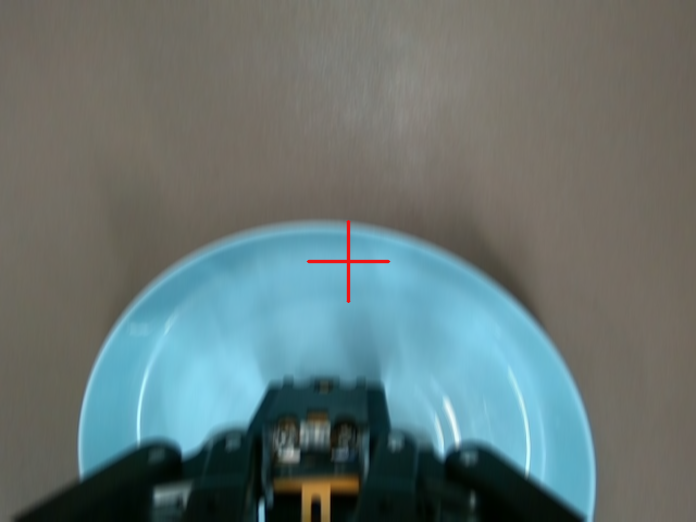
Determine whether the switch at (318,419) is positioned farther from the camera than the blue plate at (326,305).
no
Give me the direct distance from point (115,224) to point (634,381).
The direct distance between point (115,224) and point (634,381) works out to 20.8 cm.
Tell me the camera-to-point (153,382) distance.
The range from the camera to point (153,382) is 16.3 cm.
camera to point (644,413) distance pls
Measured from the camera, point (644,413) is 16.0 cm away.
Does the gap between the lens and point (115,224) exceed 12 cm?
yes
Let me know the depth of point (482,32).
The camera is separated from point (482,32) by 14.5 cm.
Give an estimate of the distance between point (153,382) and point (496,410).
The straight-line distance between point (153,382) and point (496,410) is 13.1 cm.
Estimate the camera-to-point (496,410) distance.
In this image, the depth of point (496,410) is roughly 15.5 cm.
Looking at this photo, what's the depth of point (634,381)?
The distance from the camera to point (634,381) is 15.8 cm.
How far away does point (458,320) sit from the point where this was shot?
Seen from the camera, point (458,320) lies at a depth of 15.1 cm.
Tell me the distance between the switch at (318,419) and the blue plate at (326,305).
From the switch at (318,419) to the blue plate at (326,305) it is 4.2 cm.
